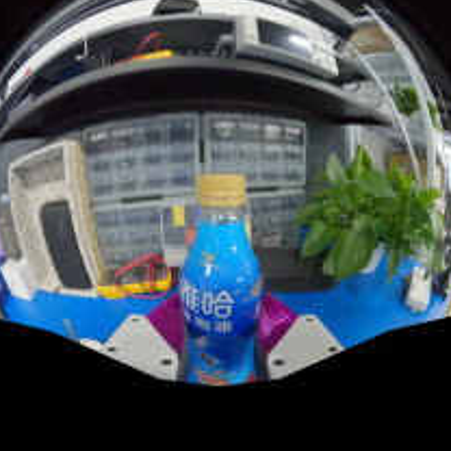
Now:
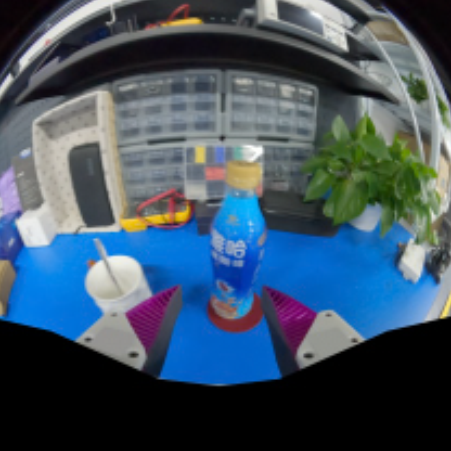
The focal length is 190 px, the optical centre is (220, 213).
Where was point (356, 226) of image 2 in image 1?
[358, 272]
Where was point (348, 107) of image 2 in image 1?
[336, 139]
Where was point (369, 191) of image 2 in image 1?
[374, 239]
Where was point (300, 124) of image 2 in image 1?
[289, 169]
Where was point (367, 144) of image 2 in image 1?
[365, 182]
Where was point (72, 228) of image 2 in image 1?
[52, 287]
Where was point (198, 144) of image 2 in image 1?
[176, 202]
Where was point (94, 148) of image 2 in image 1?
[63, 207]
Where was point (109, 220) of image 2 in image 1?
[86, 284]
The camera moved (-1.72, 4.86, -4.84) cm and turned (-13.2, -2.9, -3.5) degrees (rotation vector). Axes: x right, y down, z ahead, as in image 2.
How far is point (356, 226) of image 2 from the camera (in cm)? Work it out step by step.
Same point in image 1: (358, 272)
Lens distortion: too large to triangulate
Depth: about 45.3 cm
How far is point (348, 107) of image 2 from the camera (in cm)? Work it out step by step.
Same point in image 1: (336, 139)
Lens distortion: too large to triangulate
Depth: about 58.4 cm
